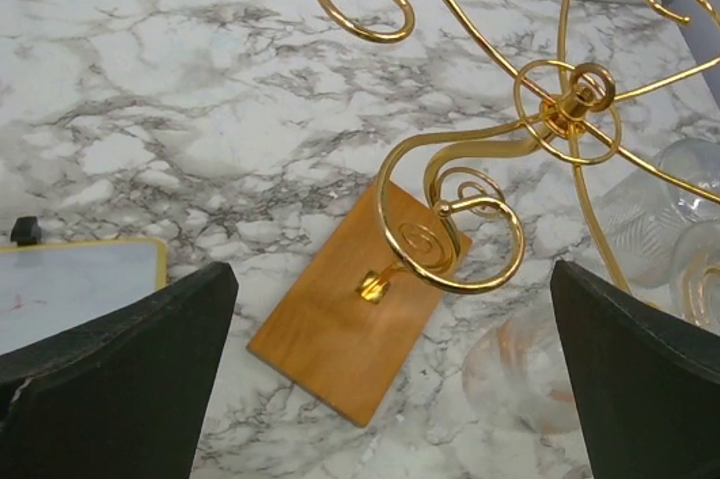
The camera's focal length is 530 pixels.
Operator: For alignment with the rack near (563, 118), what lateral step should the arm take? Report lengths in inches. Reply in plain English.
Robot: Best guess: 2.8 inches to the right.
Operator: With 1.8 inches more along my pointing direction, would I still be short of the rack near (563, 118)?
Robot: Yep
